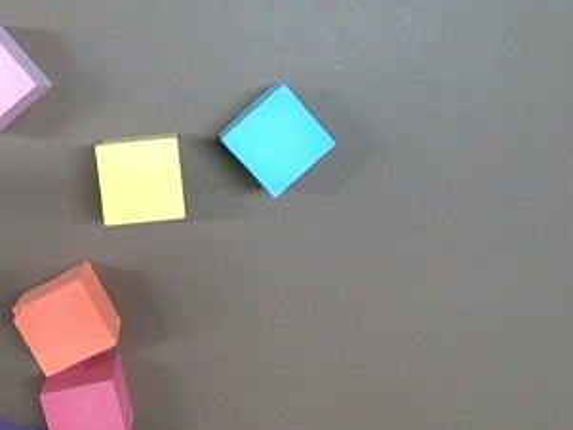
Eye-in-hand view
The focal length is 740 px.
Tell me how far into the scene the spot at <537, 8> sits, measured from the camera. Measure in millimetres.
602 mm
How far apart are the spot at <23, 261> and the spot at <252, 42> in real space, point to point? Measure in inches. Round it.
10 in
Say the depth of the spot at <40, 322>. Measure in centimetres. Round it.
54 cm
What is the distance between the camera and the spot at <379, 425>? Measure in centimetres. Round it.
65 cm
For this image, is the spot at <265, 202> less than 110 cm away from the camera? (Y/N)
Y
